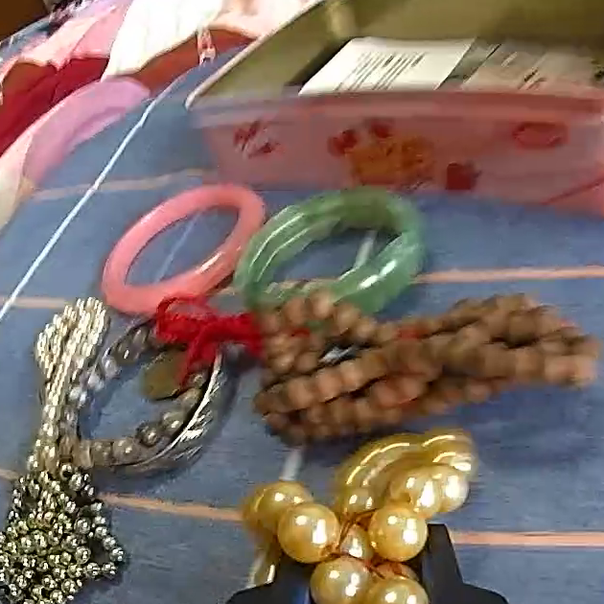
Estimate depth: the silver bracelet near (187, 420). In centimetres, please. Depth: 17.1 cm.
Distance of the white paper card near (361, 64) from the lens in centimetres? Its depth is about 30.7 cm.
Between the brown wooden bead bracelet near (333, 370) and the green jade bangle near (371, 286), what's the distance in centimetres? It comes to 4.1 cm.
